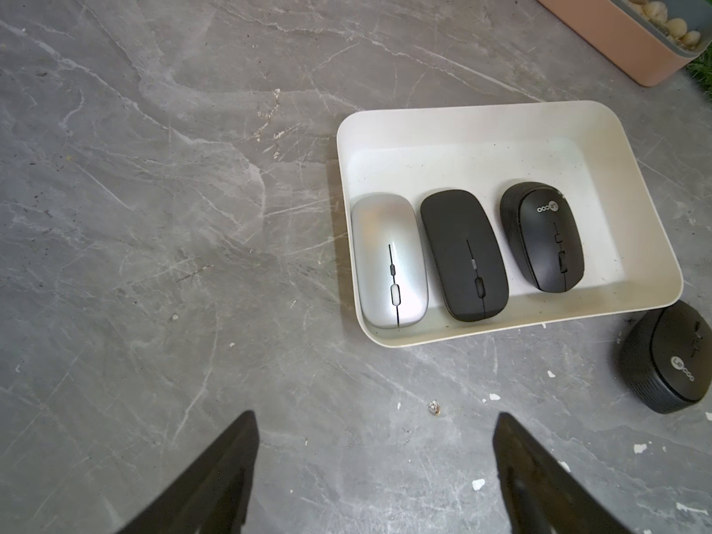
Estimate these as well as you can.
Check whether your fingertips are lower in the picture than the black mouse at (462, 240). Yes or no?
yes

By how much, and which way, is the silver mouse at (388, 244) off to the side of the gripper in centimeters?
right by 1.5 cm

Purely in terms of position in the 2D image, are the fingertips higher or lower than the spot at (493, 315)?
lower

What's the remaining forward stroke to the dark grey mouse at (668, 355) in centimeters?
roughly 12.0 cm

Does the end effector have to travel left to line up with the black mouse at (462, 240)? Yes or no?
no

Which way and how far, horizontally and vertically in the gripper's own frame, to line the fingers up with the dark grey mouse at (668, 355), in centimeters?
right by 24.0 cm, down by 8.4 cm

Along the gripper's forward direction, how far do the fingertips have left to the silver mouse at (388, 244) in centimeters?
roughly 16.2 cm

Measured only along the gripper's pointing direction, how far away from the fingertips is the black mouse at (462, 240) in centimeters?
roughly 17.0 cm

